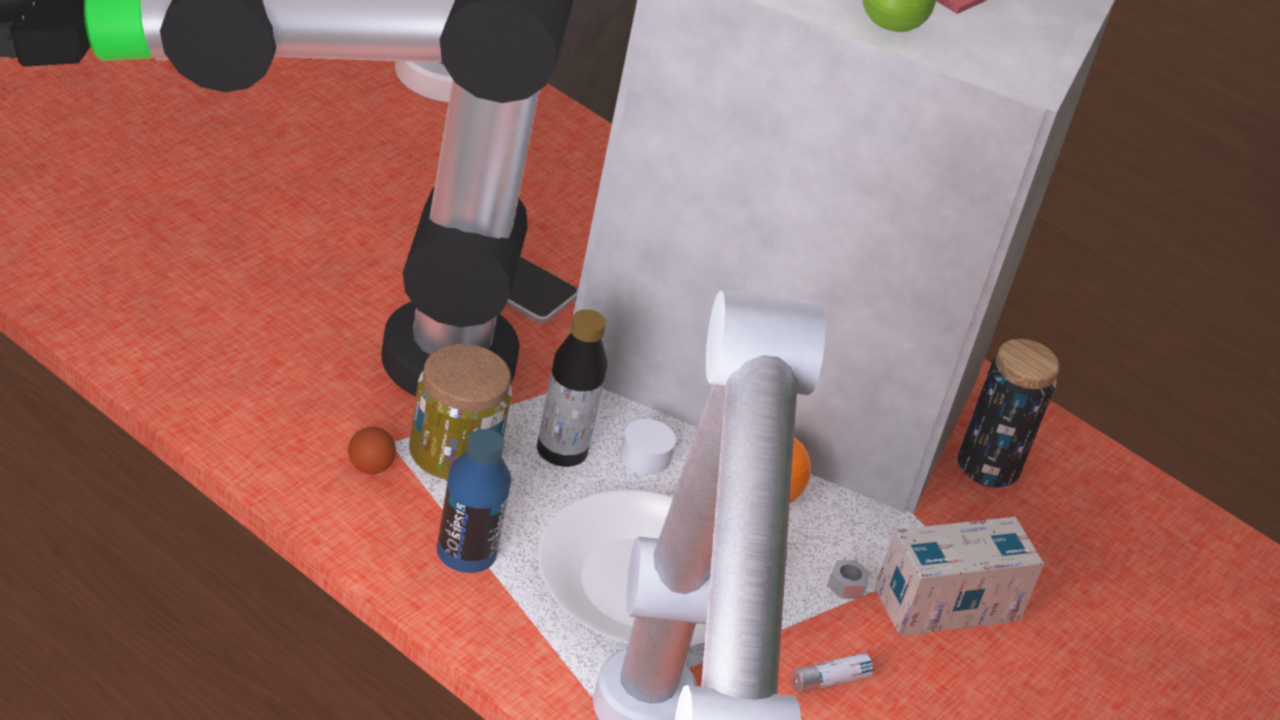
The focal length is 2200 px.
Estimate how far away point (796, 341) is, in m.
1.450
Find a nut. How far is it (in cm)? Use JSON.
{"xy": [846, 585], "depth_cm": 195.2}
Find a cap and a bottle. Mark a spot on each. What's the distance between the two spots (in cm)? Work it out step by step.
Cap: pixel (647, 446), depth ≈ 203.3 cm
Bottle: pixel (574, 392), depth ≈ 197.2 cm
Offset in the image plane ≈ 8.3 cm
Depth offset = 203.3 - 197.2 = 6.1 cm
Distance = √(offset in the image plane² + depth offset²) = √(8.3² + 6.1²) = 10.3 cm
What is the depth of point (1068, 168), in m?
4.322
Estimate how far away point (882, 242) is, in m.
1.907
